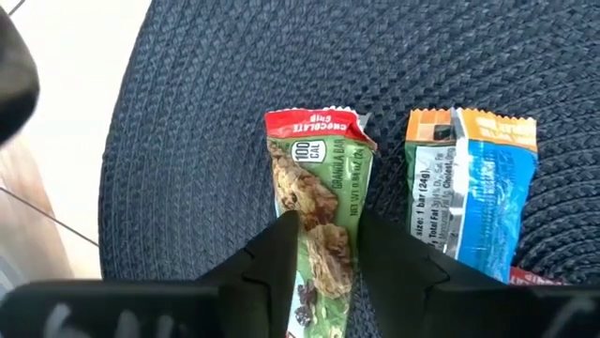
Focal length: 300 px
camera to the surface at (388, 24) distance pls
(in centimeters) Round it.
10 centimeters.
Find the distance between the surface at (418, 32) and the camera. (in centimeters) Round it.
10 centimeters.
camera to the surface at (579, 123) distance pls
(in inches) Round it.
4 inches.
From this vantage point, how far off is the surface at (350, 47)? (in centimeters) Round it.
10 centimeters.
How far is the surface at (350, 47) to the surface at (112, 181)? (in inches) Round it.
5 inches.
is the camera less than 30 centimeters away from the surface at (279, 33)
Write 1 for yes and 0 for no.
1
